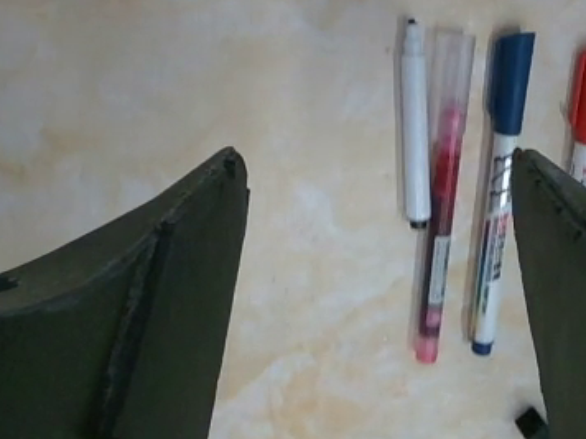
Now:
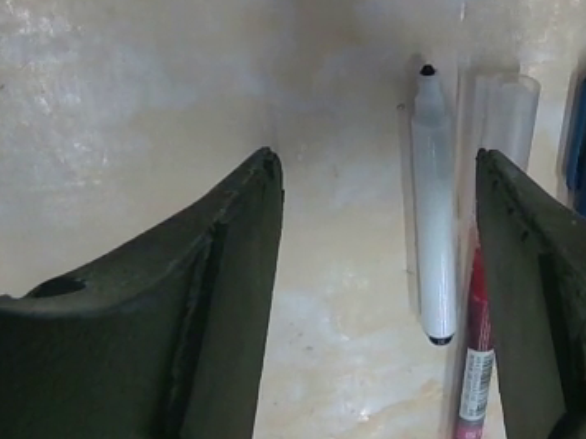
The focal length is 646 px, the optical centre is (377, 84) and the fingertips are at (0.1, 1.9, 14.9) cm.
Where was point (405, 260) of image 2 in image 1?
[391, 164]
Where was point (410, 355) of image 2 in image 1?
[387, 252]
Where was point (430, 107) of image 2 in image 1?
[413, 50]
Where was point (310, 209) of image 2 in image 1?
[324, 119]
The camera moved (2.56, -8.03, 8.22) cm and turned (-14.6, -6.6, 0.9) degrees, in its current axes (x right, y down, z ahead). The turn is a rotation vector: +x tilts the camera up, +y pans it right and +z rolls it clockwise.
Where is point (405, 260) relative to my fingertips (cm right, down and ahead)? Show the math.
Same point in image 1: (391, 164)
Lens distortion: small
Without the rotation = (391, 164) rotated by (14.6, 6.6, -0.9) degrees = (466, -3)
Parallax in y = -3 - 260 = -263 px
Pixels from centre = -3 - 84 = -87 px
Depth = (focal length · move down - pixels from centre · move ahead) / parallax = (646 · (-8.03) - (-87) · 8.22) / (-263) = (-5187.38 - (-715.14)) / (-263) = -4472.24 / (-263) = 17.0 cm
Right of the camera = (x - centre x) · depth / focal length = (405 - 377) · 17.0 / 646 = 0.7 cm
Down from the camera = (y - centre y) · depth / focal length = (260 - 84) · 17.0 / 646 = 4.6 cm
Offset = (right, down, depth) - fingertips = (0.7, 4.6, 17.0) - (0.1, 1.9, 14.9) = (0.6, 2.7, 2.1) cm
Between the fingers? no
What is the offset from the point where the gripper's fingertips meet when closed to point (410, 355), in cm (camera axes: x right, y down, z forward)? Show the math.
Same point in image 1: (387, 252)
Lens distortion: small
Without the rotation = (387, 252) rotated by (14.6, 6.6, -0.9) degrees = (462, 84)
Parallax in y = 84 - 355 = -271 px
Pixels from centre = 84 - 84 = 0 px
Depth = (focal length · move down - pixels from centre · move ahead) / parallax = (646 · (-8.03) - 0 · 8.22) / (-271) = (-5187.38 - 0) / (-271) = -5187.38 / (-271) = 19.1 cm
Right of the camera = (x - centre x) · depth / focal length = (410 - 377) · 19.1 / 646 = 1.0 cm
Down from the camera = (y - centre y) · depth / focal length = (355 - 84) · 19.1 / 646 = 8.0 cm
Offset = (right, down, depth) - fingertips = (1.0, 8.0, 19.1) - (0.1, 1.9, 14.9) = (0.9, 6.1, 4.2) cm
Between the fingers? no
